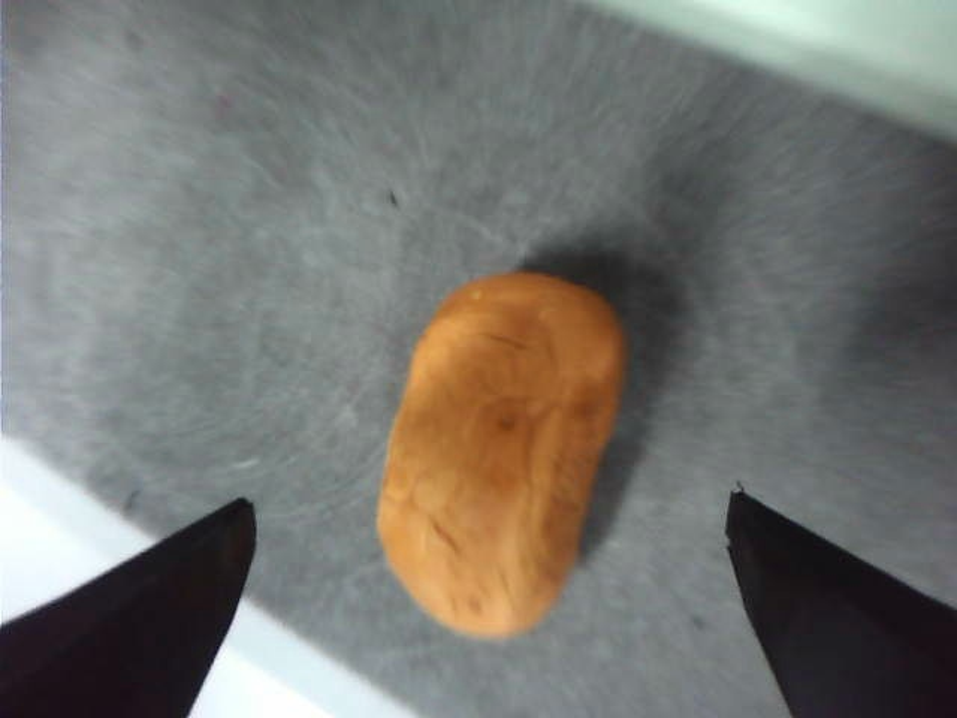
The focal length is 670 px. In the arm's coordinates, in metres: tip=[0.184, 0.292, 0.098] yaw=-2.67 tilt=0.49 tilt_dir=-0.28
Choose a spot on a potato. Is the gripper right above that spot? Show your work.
Potato: at (501, 450)
Going straight down, the gripper lands at: (530, 493)
Gap right in the image ≈ -0.007 m
Gap up in the image ≈ 0.009 m
Image right, in the arm's axes = (cos(yaw), sin(yaw)) = (cos(-2.67), sin(-2.67)) = (-0.891, -0.454)
Image up, in the arm's axes = (-sin(yaw), cos(yaw)) = (0.454, -0.891)
Move = gap right × image right + gap up × image up = -0.007 × (-0.891, -0.454) + 0.009 × (0.454, -0.891) = (0.010, -0.005) m
Goal = tip + move = (0.184, 0.292) + (0.010, -0.005) = (0.194, 0.287) m
Length of the move = √(0.010² + (-0.005)²) = 0.011 m
Lined up (within 0.02 m)? 0.011 < 0.02, so yes
